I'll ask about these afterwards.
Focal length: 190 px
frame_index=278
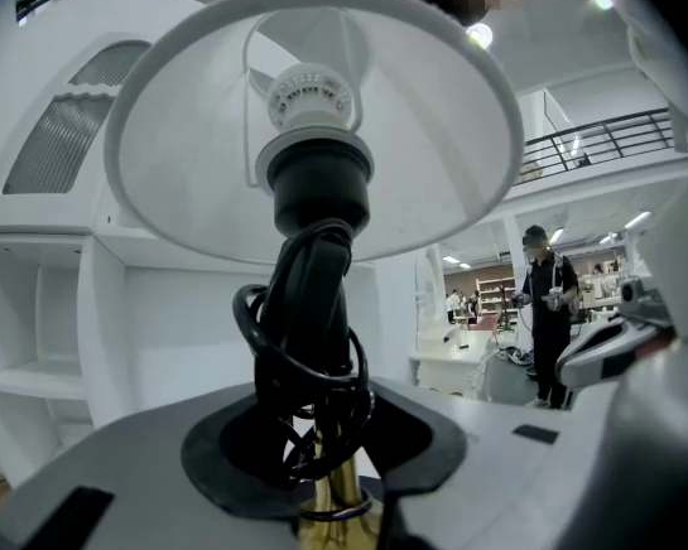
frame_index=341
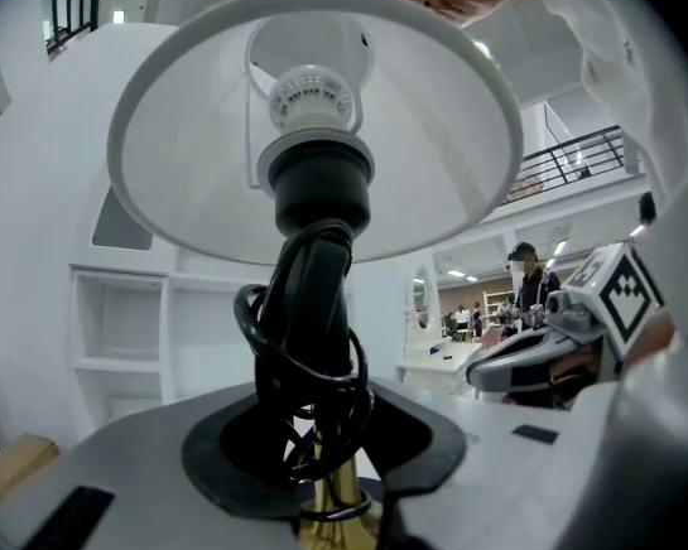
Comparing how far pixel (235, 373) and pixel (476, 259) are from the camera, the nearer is pixel (235, 373).
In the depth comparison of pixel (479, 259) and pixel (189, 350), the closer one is pixel (189, 350).
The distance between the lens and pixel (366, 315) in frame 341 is one hundred twenty-eight centimetres.
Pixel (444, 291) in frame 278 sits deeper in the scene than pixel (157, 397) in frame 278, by one hundred seventy-four centimetres.
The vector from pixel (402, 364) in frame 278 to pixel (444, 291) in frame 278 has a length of one hundred seventeen centimetres.
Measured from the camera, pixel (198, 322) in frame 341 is sixty-one centimetres away.
